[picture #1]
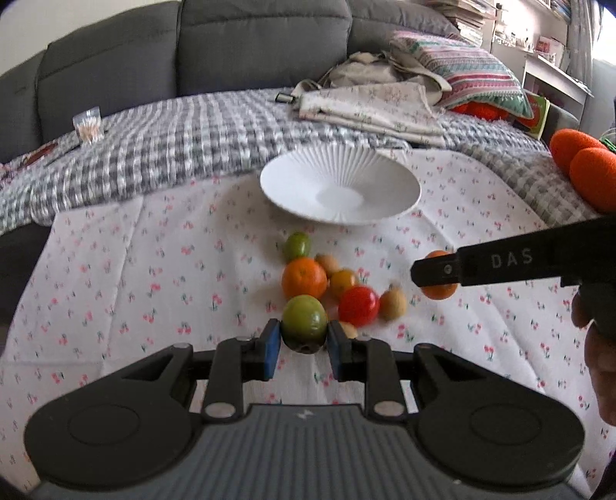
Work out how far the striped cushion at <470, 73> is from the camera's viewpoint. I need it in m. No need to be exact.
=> 0.55 meters
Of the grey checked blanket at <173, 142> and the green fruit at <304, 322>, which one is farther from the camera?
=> the grey checked blanket
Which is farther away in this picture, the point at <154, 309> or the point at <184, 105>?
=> the point at <184, 105>
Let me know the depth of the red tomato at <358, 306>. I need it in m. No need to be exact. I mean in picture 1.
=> 0.24 meters
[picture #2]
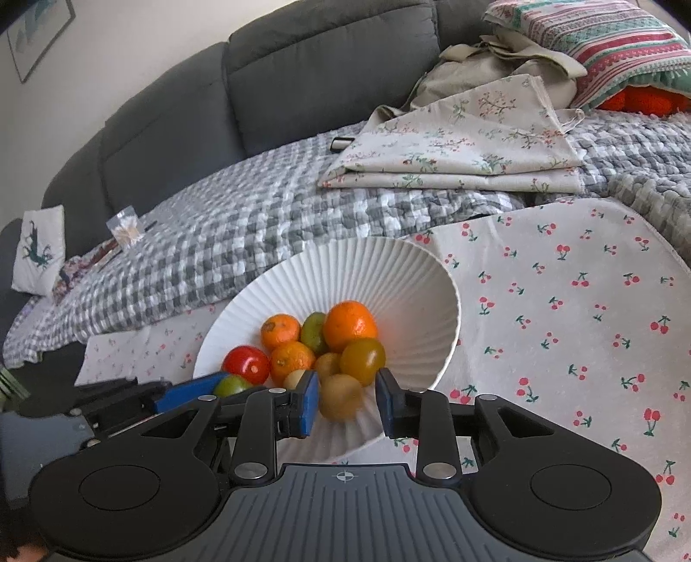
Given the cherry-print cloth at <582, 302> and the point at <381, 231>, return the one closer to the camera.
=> the cherry-print cloth at <582, 302>
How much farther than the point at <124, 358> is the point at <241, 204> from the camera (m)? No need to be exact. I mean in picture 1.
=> 0.17 meters
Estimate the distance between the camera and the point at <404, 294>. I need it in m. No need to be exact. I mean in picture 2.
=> 0.25 meters
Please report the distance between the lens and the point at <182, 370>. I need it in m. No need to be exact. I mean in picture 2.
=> 0.32 meters
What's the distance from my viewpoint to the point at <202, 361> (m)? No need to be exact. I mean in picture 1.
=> 0.09 meters
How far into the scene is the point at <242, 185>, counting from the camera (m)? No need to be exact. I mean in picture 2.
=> 0.56 meters
